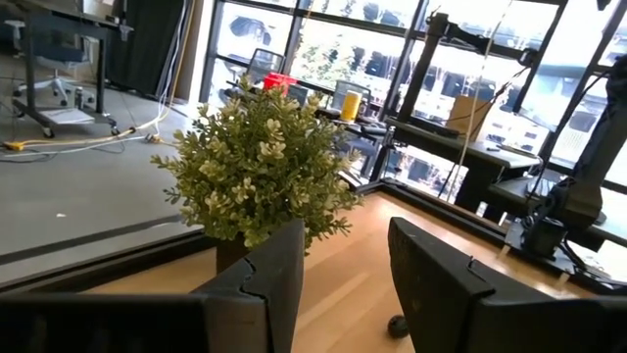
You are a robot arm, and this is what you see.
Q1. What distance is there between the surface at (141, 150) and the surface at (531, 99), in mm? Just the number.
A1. 2489

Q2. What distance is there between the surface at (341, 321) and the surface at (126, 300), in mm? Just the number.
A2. 345

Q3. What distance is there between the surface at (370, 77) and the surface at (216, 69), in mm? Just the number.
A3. 1748

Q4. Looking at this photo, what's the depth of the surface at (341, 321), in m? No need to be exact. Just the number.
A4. 0.35

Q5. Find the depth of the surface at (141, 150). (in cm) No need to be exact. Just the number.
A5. 242

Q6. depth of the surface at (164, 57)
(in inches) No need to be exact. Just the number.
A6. 116

